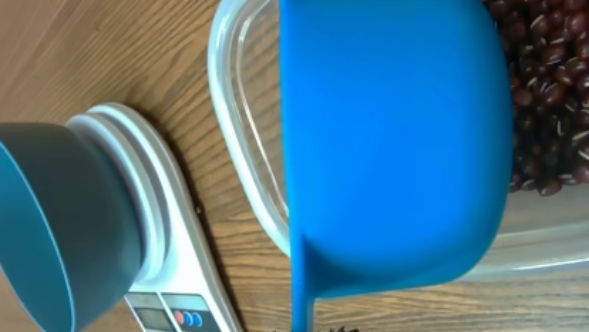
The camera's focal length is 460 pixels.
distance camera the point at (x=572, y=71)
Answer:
Relative to the camera, the point at (x=572, y=71) sits at a depth of 13.4 cm.
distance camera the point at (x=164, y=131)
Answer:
Relative to the camera, the point at (x=164, y=131) sits at a depth of 35.8 cm.
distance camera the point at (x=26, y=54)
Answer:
Relative to the camera, the point at (x=26, y=54) sits at a depth of 49.7 cm.
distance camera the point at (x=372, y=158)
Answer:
Relative to the camera, the point at (x=372, y=158) sits at a depth of 8.8 cm.
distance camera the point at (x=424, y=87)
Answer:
Relative to the camera, the point at (x=424, y=87) sits at a depth of 9.0 cm.
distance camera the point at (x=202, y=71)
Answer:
Relative to the camera, the point at (x=202, y=71) sits at a depth of 30.8 cm.
